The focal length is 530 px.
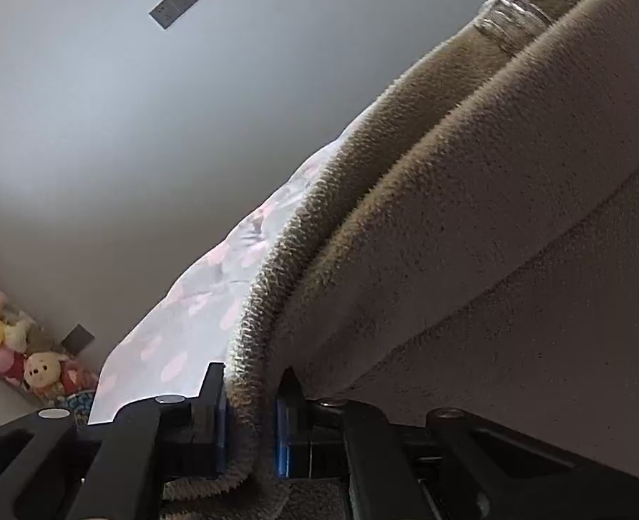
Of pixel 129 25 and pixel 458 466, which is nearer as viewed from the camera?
pixel 458 466

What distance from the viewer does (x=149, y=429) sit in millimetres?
89

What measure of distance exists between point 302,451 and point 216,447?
0.017 metres

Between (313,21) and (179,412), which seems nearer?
(179,412)

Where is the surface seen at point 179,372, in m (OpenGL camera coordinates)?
(-0.230, -0.189, -0.858)

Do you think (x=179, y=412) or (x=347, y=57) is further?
(x=347, y=57)

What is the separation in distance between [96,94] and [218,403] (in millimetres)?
1883

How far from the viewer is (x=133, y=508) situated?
64 millimetres

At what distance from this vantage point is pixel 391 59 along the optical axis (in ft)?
6.057

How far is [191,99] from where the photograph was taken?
1.794 metres

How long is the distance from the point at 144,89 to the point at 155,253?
0.620 meters

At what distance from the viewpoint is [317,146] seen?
6.324 feet

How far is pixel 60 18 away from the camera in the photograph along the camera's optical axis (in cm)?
159.0

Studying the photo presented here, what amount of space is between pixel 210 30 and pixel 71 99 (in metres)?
0.559

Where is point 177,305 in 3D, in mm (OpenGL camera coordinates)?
(-300, -98, -1107)

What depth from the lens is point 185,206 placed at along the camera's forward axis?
6.306ft

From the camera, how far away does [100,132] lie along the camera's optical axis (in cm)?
176.6
